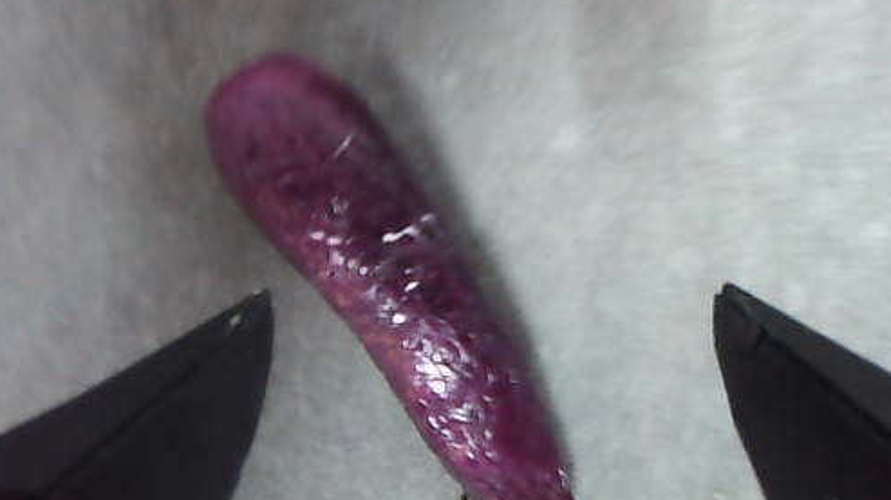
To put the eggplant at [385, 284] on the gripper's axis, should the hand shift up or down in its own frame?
Down
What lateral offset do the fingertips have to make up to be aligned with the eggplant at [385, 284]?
Left by 25 millimeters
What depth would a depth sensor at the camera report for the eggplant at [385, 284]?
188 millimeters
